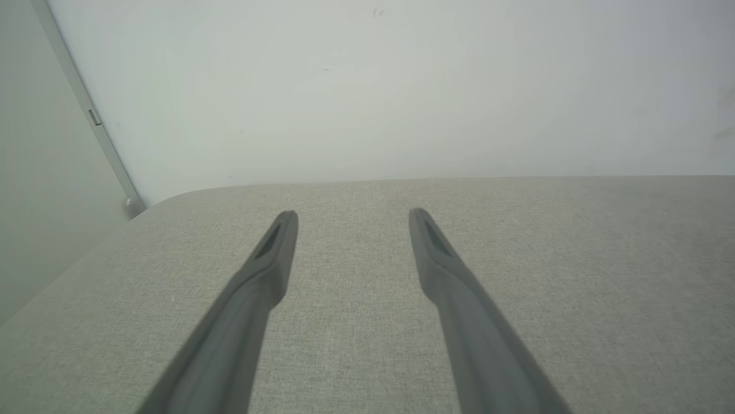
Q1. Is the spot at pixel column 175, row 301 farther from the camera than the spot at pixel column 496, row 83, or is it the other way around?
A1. the spot at pixel column 496, row 83

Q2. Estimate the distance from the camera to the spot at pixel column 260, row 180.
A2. ~695 millimetres

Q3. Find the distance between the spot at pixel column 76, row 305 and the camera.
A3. ~263 millimetres

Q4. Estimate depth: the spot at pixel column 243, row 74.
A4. ~574 millimetres

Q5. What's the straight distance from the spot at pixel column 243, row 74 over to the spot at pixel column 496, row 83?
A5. ~513 millimetres

